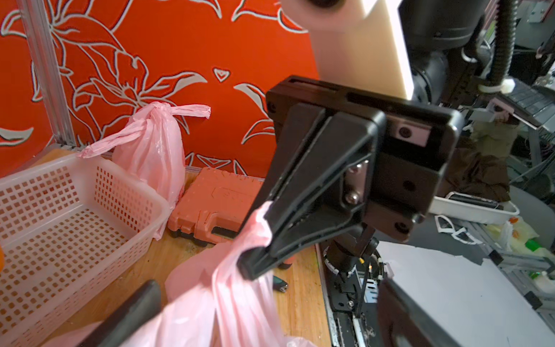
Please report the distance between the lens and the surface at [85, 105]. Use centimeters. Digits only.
67
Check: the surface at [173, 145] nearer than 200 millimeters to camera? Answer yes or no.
no
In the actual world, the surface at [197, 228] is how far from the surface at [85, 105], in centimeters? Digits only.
53
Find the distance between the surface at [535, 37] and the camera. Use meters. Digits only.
0.54
